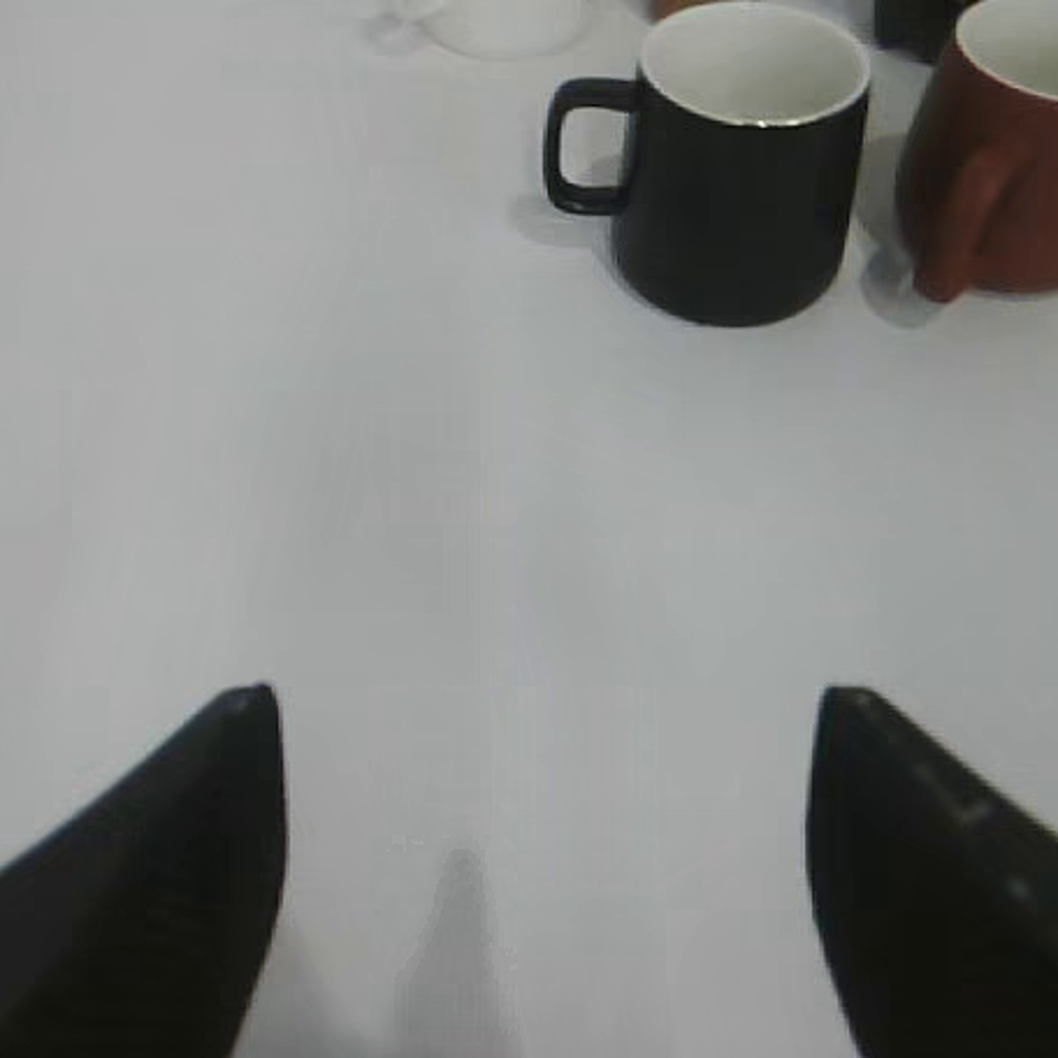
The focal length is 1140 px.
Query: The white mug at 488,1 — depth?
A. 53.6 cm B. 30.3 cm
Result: A
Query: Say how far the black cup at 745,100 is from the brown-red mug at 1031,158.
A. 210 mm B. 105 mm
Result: B
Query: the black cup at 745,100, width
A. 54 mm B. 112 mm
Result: B
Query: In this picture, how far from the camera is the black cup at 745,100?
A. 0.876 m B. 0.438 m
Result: B
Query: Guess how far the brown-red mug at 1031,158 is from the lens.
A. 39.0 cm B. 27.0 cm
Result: A
